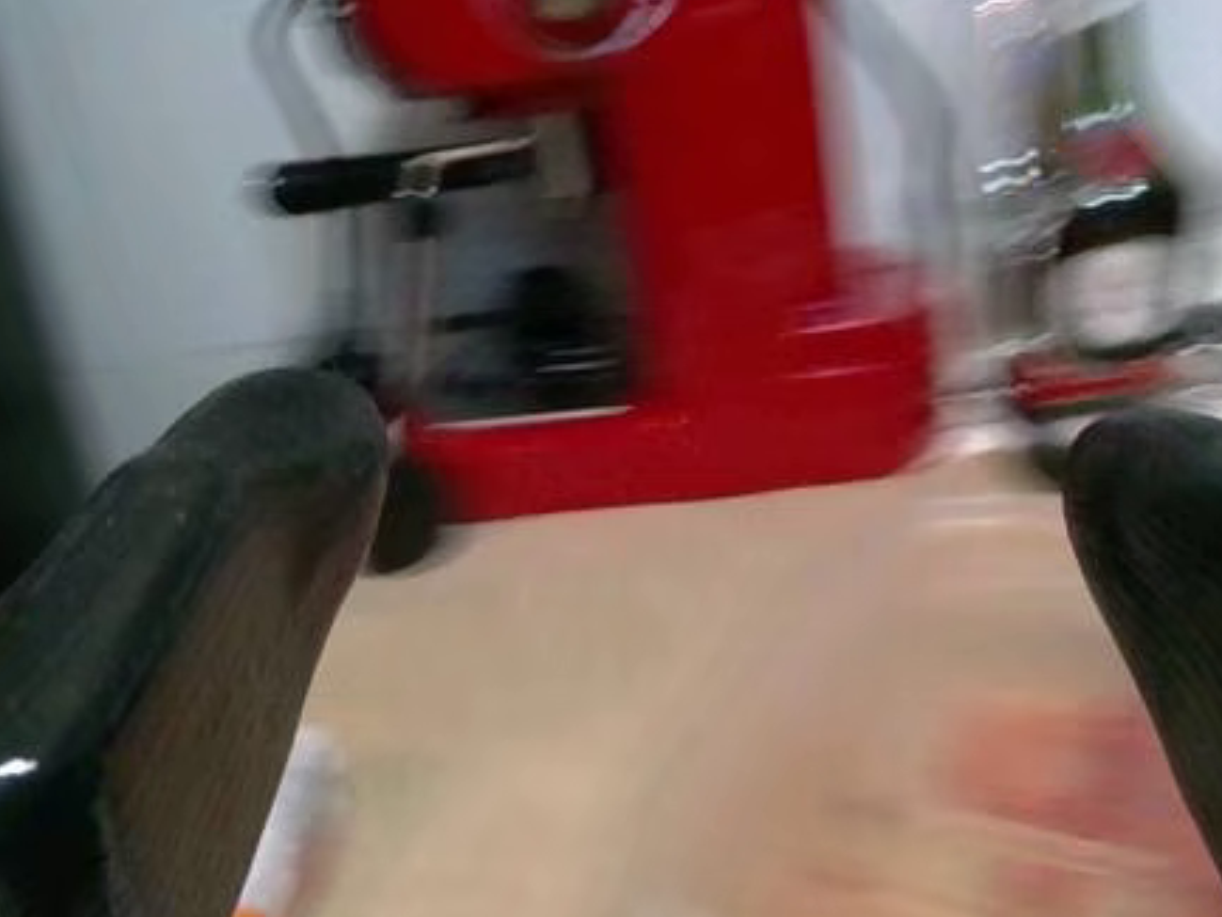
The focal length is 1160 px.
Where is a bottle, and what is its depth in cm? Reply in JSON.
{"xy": [1113, 306], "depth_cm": 57.9}
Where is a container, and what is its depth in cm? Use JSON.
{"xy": [918, 814], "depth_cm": 26.4}
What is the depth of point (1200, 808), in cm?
8.0
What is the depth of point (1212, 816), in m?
0.078
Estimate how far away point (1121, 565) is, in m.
0.090
